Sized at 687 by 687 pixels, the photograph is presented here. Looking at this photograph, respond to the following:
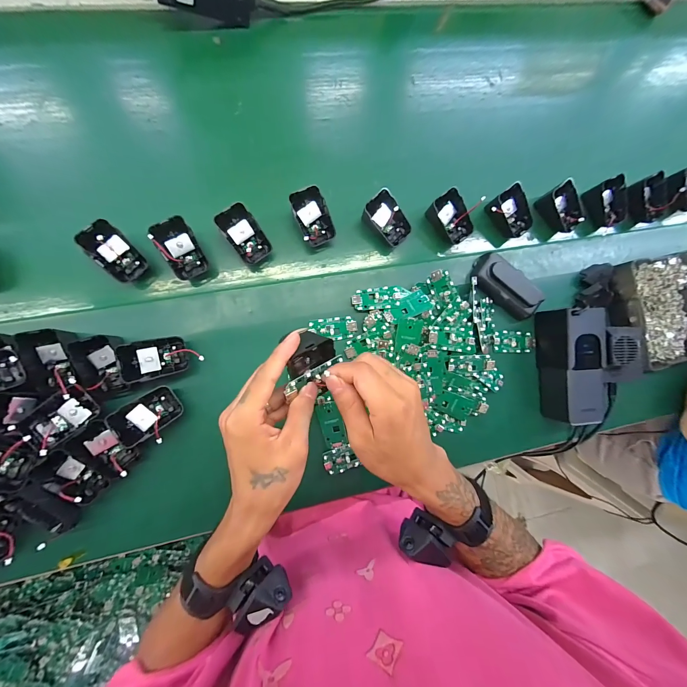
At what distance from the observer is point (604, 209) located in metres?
0.45

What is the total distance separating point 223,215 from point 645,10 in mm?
814

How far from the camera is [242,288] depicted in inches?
15.37

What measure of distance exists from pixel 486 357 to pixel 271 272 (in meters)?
0.32

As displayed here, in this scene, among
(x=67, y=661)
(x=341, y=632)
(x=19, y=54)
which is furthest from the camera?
(x=67, y=661)

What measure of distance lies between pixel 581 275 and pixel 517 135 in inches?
10.52

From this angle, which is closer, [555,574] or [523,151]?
[555,574]

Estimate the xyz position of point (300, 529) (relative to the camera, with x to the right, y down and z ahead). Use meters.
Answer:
(-0.057, 0.250, 0.396)

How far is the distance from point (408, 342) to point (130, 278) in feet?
1.17

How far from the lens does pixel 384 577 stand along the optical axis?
273mm

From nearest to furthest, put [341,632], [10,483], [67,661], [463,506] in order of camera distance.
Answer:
[341,632]
[463,506]
[10,483]
[67,661]

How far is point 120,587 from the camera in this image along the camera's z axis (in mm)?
580

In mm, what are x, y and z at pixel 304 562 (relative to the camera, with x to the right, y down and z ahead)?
(-43, 240, 324)

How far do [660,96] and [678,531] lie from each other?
2269 millimetres

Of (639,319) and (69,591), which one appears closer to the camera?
(639,319)

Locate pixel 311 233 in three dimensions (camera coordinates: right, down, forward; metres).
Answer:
(-0.044, -0.148, 0.398)

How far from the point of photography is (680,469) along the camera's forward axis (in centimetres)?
53.0

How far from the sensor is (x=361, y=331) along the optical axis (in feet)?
1.31

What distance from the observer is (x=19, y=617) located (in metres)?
0.53

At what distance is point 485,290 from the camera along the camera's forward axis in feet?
1.38

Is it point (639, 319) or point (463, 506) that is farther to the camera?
point (639, 319)

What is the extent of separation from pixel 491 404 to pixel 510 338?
101 mm

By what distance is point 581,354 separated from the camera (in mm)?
387
